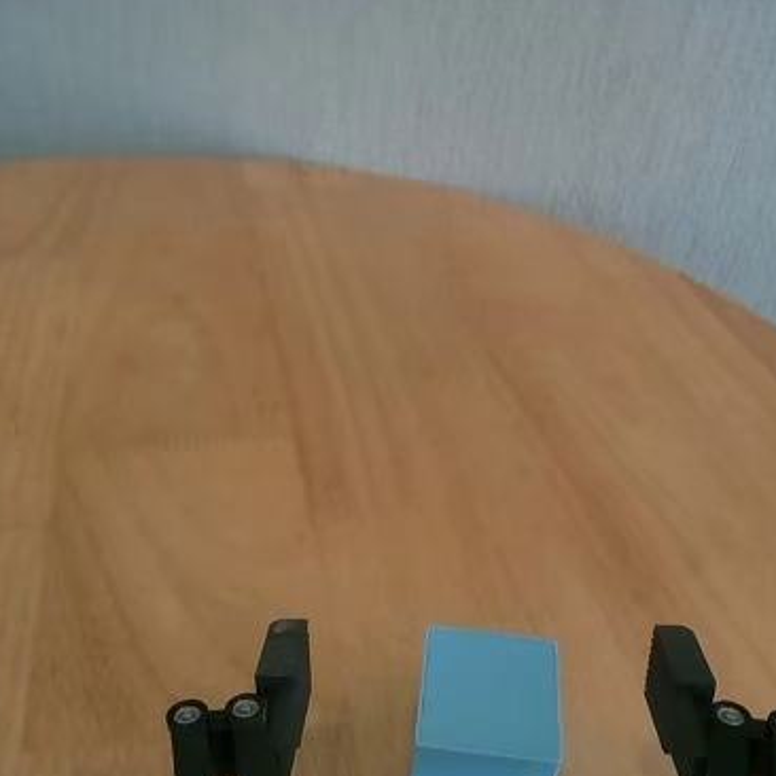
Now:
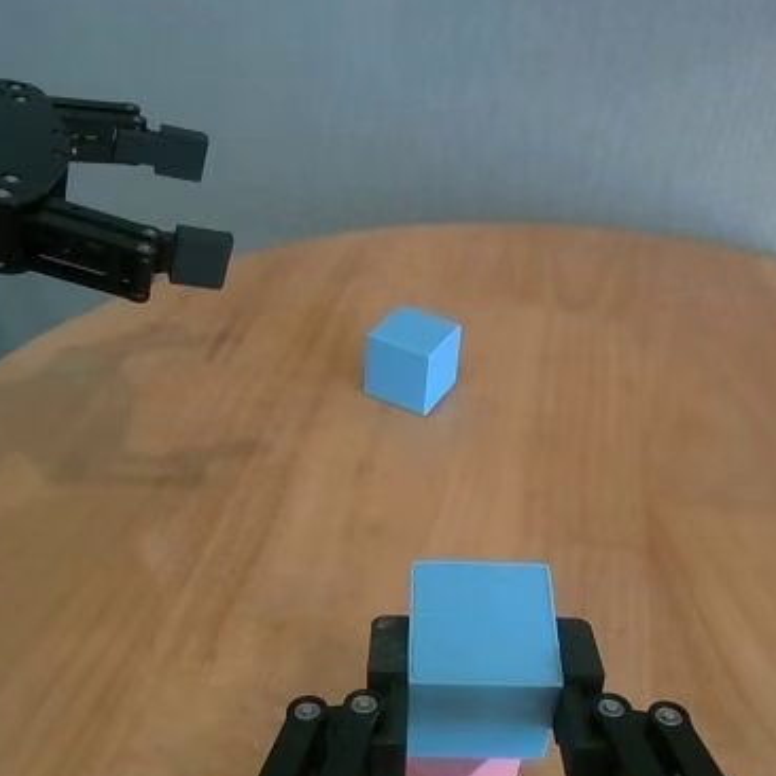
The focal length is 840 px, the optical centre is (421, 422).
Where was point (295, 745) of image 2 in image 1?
on the gripper
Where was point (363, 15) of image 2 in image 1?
out of view
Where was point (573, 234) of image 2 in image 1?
[23, 169]
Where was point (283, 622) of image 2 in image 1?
out of view
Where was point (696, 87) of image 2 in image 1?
out of view
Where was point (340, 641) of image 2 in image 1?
out of view
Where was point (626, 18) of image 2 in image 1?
out of view
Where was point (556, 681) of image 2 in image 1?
moved
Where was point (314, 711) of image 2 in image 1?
on the gripper
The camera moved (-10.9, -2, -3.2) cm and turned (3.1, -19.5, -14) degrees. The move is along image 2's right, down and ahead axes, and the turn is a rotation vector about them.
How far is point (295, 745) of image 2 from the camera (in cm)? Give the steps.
In image 1: it moves with the camera, so can't triangulate
Estimated depth ≈ 13.2 cm
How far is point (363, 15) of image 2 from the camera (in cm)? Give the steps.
In image 1: out of view, so can't triangulate
Estimated depth ≈ 62.1 cm
